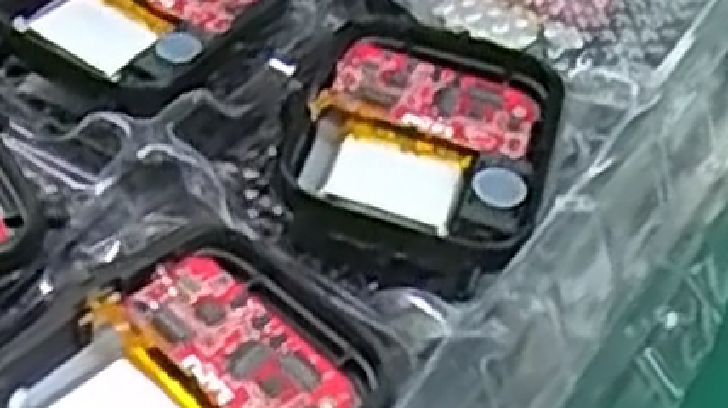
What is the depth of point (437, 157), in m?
0.19
